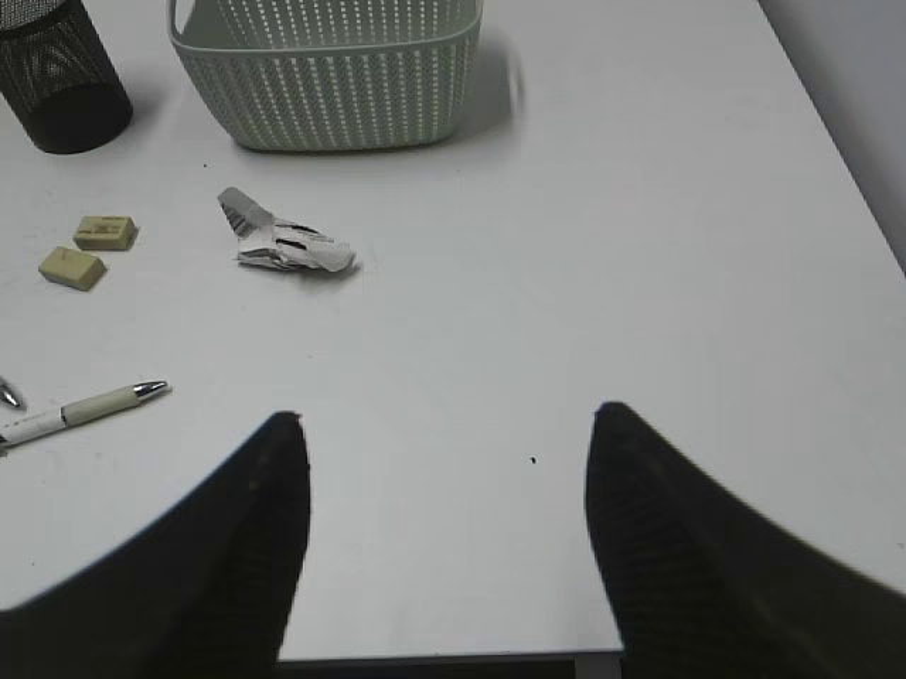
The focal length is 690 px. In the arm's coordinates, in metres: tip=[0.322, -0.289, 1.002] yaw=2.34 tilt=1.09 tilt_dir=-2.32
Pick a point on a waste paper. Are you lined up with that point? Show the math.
Waste paper: pixel (282, 244)
Spot straight below the gripper: below the picture
Gap right in the picture ≈ -0.117 m
Gap up in the picture ≈ 0.248 m
Picture right, in the arm's axes = (cos(yaw), sin(yaw)) = (cos(2.34), sin(2.34)) = (-0.696, 0.718)
Picture up, in the arm's axes = (-sin(yaw), cos(yaw)) = (-0.718, -0.696)
Move = gap right · picture right + gap up · picture up = -0.117 · (-0.696, 0.718) + 0.248 · (-0.718, -0.696) = (-0.097, -0.257) m
New position = tip + move = (0.322, -0.289) + (-0.097, -0.257) = (0.225, -0.546) m
Distance to move = √((-0.097)² + (-0.257)²) = 0.275 m
Lined up (within 0.02 m)? 0.275 ≥ 0.02, so no
